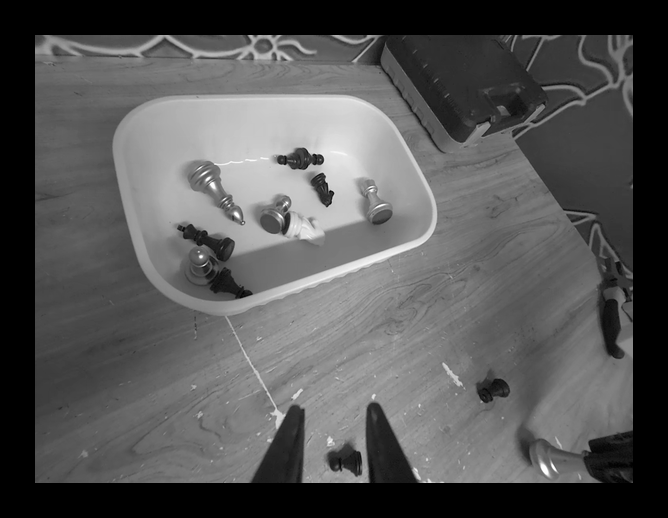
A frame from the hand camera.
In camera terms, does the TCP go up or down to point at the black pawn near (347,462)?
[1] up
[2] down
2
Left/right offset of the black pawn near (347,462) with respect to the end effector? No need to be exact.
1 cm right
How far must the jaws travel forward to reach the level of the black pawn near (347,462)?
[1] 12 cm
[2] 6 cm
2
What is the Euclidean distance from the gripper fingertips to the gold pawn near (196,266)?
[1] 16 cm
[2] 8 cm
1
